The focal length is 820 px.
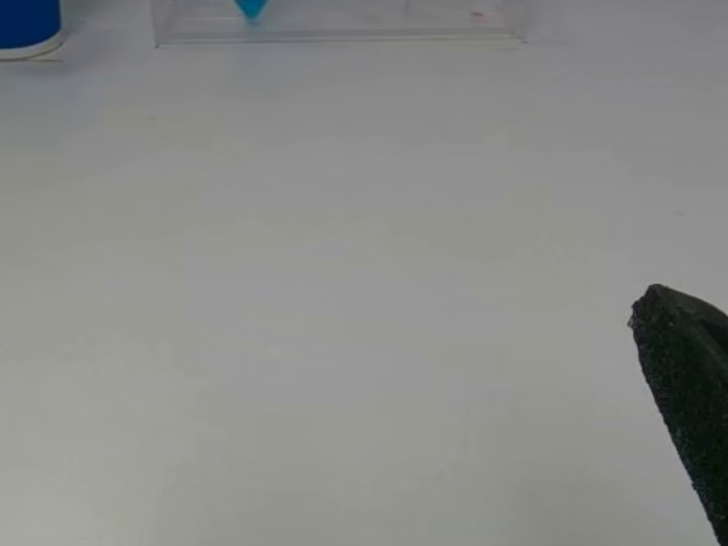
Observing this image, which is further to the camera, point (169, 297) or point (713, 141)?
point (713, 141)

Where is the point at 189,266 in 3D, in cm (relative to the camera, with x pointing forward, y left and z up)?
(33.7, 7.3, 0.3)

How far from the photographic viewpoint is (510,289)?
1.102 feet

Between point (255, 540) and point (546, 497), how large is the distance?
0.090 m

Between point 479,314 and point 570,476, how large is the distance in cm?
8.0

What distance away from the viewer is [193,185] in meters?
0.389

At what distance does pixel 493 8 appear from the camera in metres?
0.567

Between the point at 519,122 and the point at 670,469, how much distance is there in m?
0.235

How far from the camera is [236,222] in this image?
365 mm

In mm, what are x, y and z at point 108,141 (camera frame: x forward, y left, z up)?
(421, 134, 69)

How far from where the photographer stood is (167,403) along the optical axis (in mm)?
275

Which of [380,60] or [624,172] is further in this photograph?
[380,60]

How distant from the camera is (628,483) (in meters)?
0.260

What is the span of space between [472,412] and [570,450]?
0.033 meters

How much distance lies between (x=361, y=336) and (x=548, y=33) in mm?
319

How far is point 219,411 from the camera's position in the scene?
274mm

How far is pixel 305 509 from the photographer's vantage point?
0.799 feet

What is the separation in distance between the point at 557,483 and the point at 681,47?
37.1cm

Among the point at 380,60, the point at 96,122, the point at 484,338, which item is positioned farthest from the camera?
the point at 380,60

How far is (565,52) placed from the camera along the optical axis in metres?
0.529

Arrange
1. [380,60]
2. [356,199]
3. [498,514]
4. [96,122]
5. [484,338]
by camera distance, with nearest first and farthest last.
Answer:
[498,514] < [484,338] < [356,199] < [96,122] < [380,60]

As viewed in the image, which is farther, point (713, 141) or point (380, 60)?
point (380, 60)

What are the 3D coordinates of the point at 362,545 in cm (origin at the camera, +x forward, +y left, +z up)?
(23.5, 0.1, -7.9)
